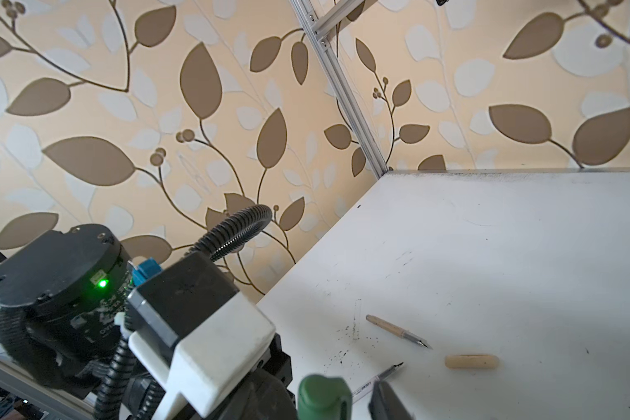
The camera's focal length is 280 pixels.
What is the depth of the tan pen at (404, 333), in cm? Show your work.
True size ≈ 11.3 cm
Opposite edges: (366, 317), (428, 344)
Apparent size = √((428 − 366)² + (344 − 317)²) = 68 px
Depth = focal length × true size ÷ apparent size = 280 × 11.3 ÷ 68 = 46.5 cm
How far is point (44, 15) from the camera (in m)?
0.525
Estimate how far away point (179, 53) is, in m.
0.635
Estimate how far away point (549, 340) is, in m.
0.322
